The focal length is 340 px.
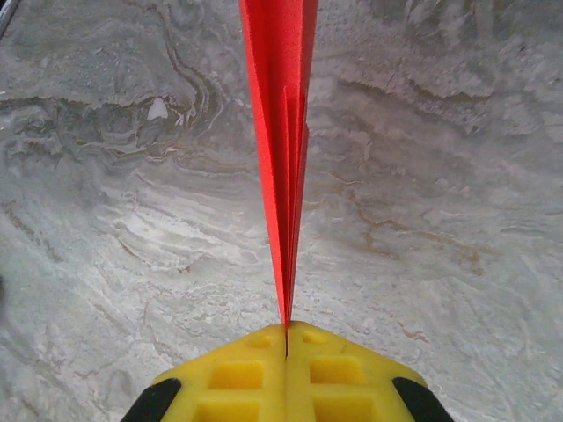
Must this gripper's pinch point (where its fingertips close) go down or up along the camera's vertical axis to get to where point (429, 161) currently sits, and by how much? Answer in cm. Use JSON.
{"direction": "up", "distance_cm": 6.2}

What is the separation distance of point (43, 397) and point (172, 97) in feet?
0.942

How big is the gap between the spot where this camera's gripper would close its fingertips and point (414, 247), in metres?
0.110

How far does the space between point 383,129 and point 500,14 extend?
77mm

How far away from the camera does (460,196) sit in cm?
17.1

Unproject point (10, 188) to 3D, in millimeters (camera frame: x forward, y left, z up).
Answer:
(356, 284, 24)

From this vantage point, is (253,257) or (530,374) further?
(253,257)

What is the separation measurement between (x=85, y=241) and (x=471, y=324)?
29.4 cm

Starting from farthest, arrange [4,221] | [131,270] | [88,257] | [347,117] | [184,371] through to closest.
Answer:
[4,221]
[88,257]
[131,270]
[347,117]
[184,371]

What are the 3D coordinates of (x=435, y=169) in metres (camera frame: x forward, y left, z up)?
(0.178, -0.079, 0.022)

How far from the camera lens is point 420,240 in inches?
7.00

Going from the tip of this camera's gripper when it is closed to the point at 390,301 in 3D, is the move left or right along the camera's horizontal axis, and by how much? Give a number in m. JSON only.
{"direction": "right", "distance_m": 0.056}

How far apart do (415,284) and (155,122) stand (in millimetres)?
221

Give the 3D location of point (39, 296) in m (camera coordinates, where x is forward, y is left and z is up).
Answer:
(0.318, 0.228, -0.080)

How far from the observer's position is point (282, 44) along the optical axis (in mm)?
82

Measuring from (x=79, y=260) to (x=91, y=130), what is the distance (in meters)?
0.116

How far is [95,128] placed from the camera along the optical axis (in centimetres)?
30.3

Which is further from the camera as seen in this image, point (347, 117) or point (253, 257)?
point (253, 257)

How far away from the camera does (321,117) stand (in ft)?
0.683

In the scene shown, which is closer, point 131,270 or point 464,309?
point 464,309

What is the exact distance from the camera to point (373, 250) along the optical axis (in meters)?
0.188

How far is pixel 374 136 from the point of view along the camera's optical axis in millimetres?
193

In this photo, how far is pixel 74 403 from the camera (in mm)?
284

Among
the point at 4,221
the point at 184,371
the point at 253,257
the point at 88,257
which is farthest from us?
the point at 4,221

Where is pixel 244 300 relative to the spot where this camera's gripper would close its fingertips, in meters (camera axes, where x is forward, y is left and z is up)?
(0.128, 0.026, -0.022)

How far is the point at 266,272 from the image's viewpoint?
0.709ft

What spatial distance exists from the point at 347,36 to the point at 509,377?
0.199 metres
